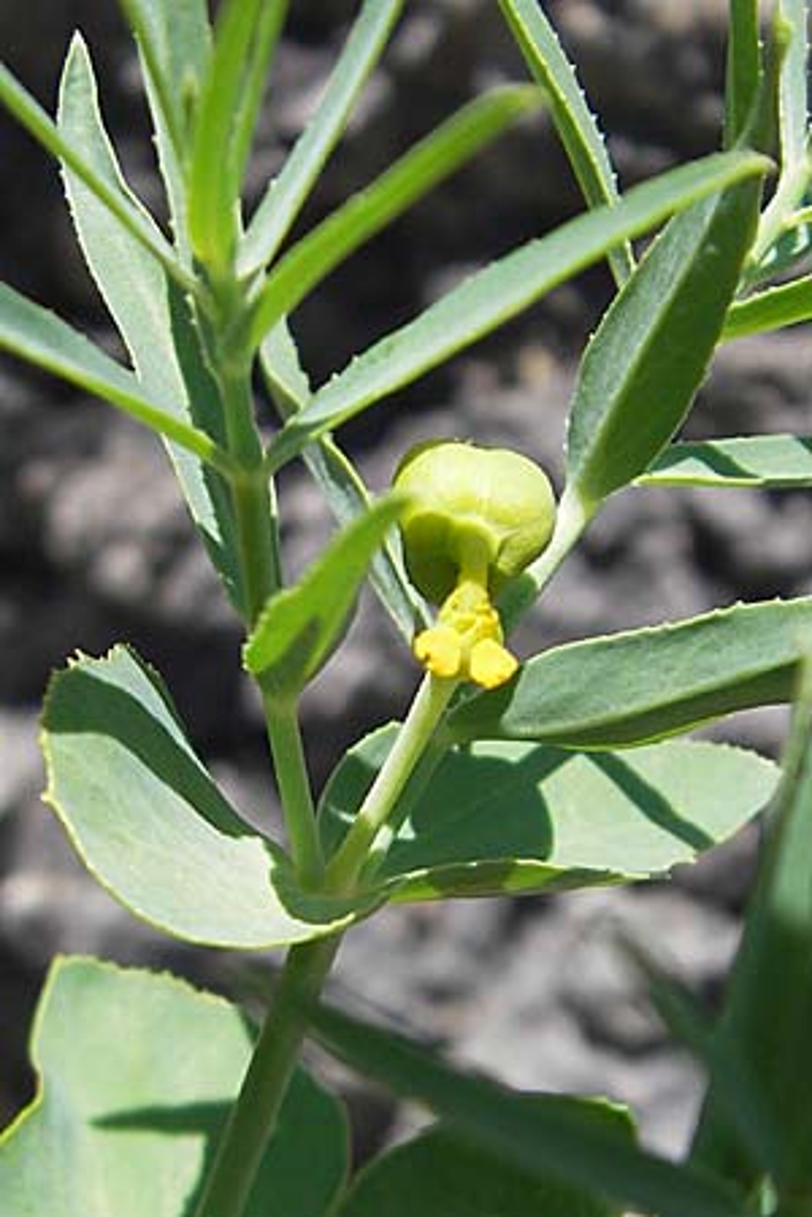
Please determine how far apart the green leaf at pixel (147, 312) and the green stem at pixel (391, 780) are.
17 millimeters
Work out how long the green leaf at pixel (147, 312) is.
18 millimeters
How far is the green stem at pixel (391, 780) from me, looking through this camera?
100 millimeters
